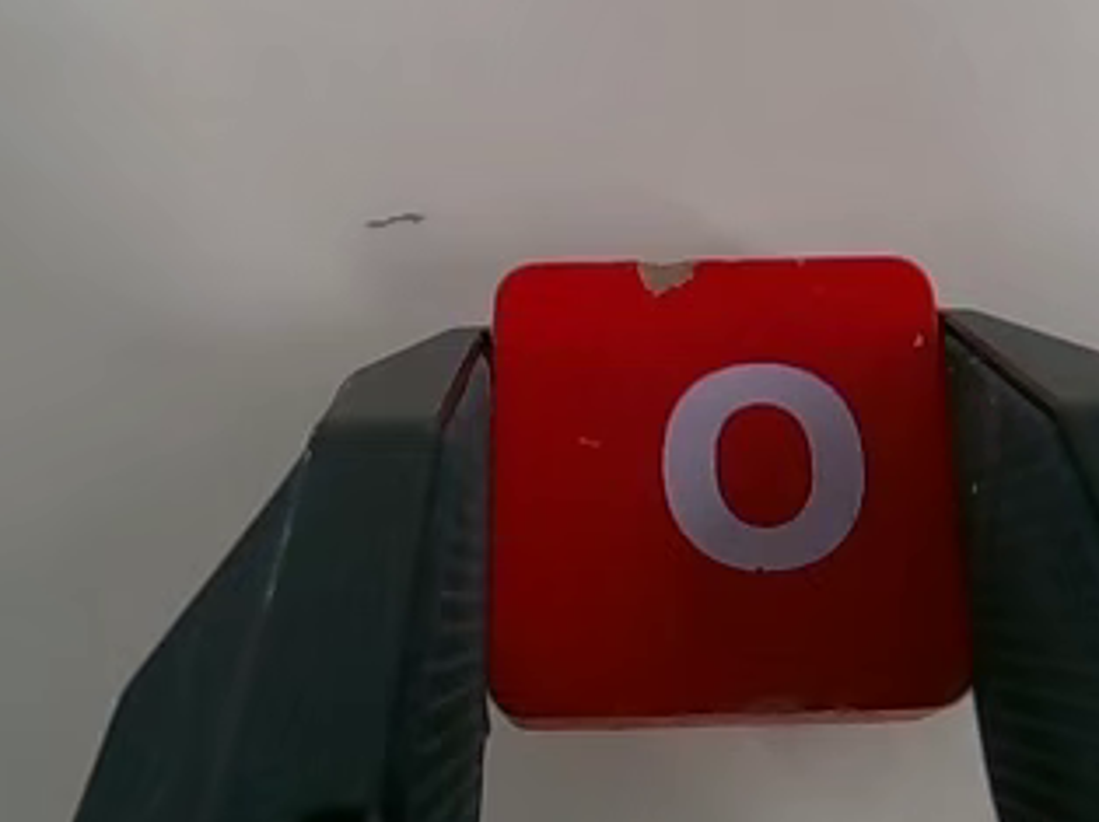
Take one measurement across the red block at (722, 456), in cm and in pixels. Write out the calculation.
Physical span ≈ 3.1 cm
Endpoints: (716, 262), (731, 717)
Apparent span = √((731 − 716)² + (717 − 262)²) = 455 px
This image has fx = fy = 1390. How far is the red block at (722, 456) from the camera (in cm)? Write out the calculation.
Depth = focal length × physical span / apparent span = 1390 × 3.1 / 455 = 9.5 cm
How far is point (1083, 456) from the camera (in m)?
0.073
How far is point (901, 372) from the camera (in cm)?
9.6
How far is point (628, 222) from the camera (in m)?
0.121
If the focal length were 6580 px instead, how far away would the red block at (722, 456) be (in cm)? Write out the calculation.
Depth = focal length × physical span / apparent span = 6580 × 3.1 / 455 = 44.8 cm
